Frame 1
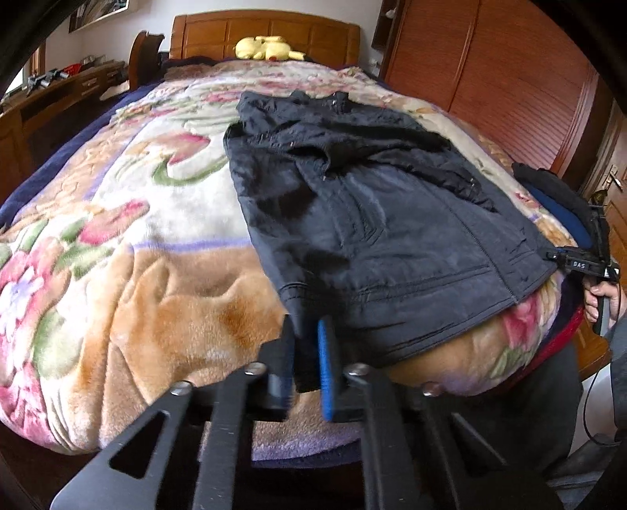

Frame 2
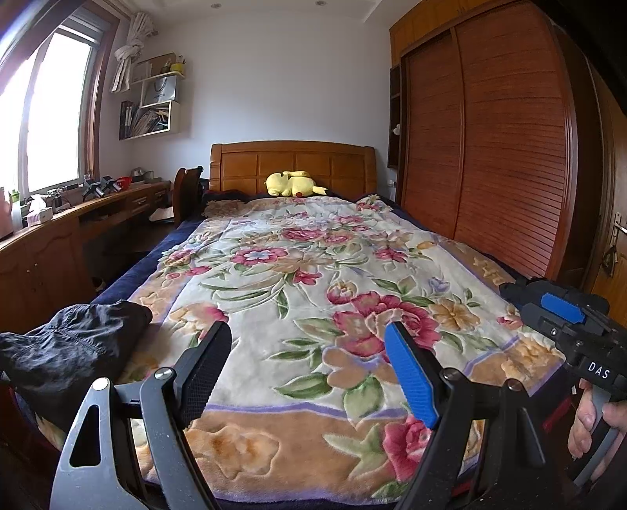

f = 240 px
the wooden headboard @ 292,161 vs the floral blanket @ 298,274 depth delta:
111.0cm
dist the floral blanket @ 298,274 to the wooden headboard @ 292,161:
143.5cm
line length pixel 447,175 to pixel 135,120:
236.8cm
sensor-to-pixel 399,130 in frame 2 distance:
164.5cm
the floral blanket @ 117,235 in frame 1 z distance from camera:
16.6cm
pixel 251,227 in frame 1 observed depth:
17.1cm
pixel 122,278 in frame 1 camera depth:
12.9cm
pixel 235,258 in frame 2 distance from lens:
87.7cm
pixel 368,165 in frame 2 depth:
195.1cm
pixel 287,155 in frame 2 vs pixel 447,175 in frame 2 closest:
Pixel 447,175 in frame 2
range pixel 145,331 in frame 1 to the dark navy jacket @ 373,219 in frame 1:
19.8cm
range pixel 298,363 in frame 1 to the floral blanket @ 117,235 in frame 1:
19.3cm
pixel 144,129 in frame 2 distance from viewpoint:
142.8cm
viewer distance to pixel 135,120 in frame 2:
135.2cm
